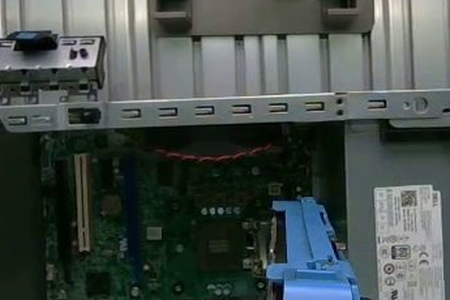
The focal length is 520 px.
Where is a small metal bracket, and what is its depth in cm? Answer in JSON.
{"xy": [31, 67], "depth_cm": 34.3}
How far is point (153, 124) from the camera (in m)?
0.307
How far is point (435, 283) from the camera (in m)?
0.328
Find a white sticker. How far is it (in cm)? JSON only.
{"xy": [408, 210], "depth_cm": 32.7}
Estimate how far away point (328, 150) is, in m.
0.417
